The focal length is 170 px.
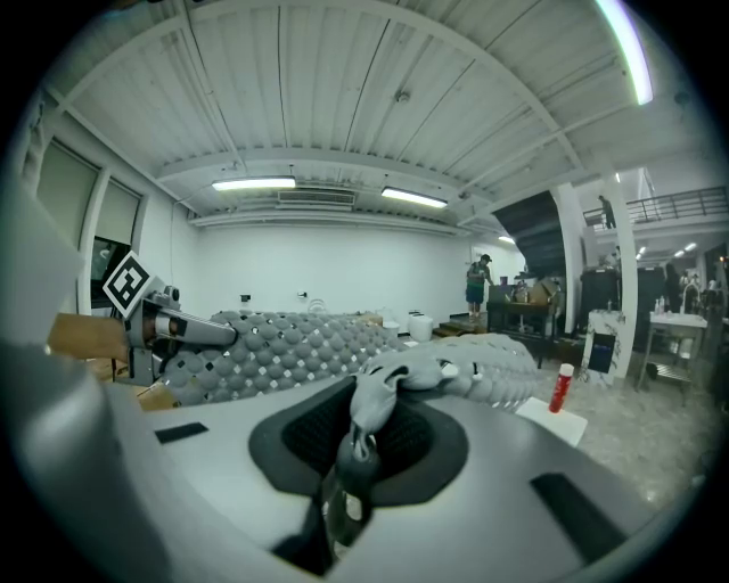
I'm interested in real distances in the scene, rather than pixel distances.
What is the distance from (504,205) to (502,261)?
2.951 meters

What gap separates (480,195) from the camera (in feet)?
8.187

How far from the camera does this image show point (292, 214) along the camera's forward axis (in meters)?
2.758

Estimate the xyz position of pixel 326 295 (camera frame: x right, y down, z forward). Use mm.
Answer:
(-817, -9, 3387)

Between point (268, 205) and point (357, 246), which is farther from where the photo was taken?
point (357, 246)

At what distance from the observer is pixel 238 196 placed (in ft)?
8.108

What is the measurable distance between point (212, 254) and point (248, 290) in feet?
3.724

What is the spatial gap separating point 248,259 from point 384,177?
291.2 centimetres

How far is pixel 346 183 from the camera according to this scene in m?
2.547

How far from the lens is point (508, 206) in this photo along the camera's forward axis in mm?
2736

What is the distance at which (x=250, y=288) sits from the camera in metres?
2.970

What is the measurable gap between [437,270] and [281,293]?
143.80 inches

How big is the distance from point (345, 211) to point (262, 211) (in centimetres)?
152.3

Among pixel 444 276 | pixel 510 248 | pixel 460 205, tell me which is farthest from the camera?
pixel 510 248

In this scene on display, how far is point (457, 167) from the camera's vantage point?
2068 millimetres

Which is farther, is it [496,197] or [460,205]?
[460,205]

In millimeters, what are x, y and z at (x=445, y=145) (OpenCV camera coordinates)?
(1000, -1918, 1653)

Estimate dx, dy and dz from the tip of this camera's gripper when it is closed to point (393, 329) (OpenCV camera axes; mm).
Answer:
(491, 566, 2988)

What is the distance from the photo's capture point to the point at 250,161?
1.495m

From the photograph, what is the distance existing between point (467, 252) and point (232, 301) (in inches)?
233.27

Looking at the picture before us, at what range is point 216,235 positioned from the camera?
2755mm

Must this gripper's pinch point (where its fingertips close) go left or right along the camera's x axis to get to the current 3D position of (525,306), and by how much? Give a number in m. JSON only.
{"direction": "right", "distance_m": 2.313}

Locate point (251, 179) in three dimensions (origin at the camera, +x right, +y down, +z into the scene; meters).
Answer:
(-1.486, -1.497, 1.706)

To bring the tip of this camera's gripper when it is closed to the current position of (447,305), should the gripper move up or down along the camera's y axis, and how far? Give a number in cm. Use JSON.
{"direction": "down", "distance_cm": 20.2}

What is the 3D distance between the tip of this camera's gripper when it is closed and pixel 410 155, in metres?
2.732

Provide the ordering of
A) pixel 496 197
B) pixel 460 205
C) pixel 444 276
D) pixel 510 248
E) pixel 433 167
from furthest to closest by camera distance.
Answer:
pixel 510 248 → pixel 444 276 → pixel 460 205 → pixel 496 197 → pixel 433 167
